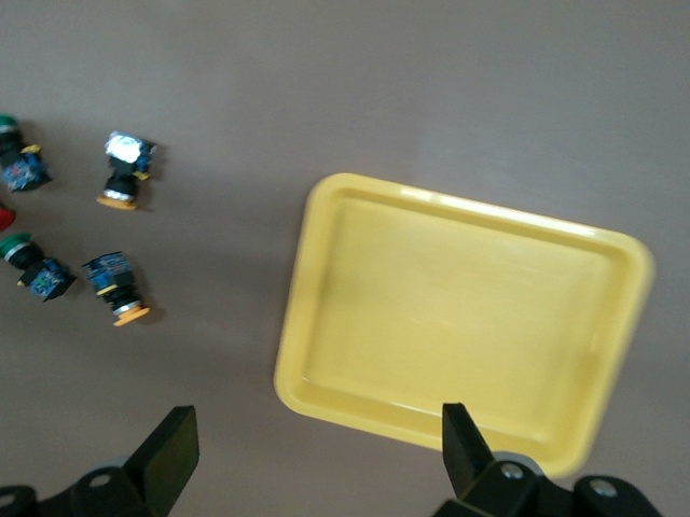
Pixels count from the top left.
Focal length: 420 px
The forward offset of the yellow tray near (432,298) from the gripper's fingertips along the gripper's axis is 11 in.
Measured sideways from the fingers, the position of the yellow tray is 4 in to the right.
